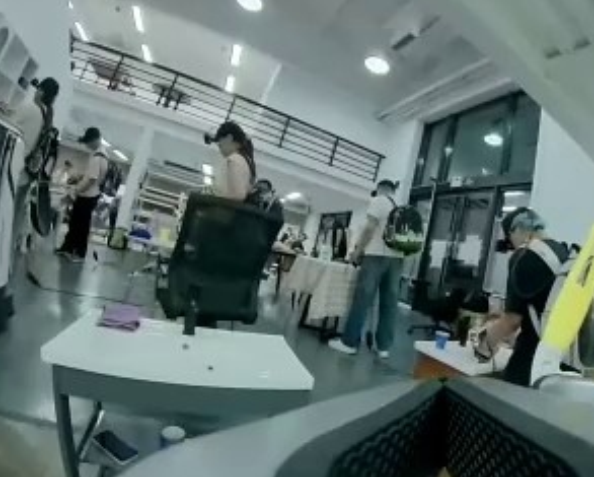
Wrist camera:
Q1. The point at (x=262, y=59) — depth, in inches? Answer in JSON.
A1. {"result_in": 253.3}

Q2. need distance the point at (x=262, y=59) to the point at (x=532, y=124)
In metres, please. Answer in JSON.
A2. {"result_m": 5.624}

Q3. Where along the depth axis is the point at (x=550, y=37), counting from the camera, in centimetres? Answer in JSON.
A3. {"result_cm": 133.5}

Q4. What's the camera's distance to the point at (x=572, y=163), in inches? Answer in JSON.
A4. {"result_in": 106.0}

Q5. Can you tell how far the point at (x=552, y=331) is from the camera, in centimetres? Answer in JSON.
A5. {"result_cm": 10.8}

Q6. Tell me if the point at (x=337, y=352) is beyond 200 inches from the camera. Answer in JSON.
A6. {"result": false}

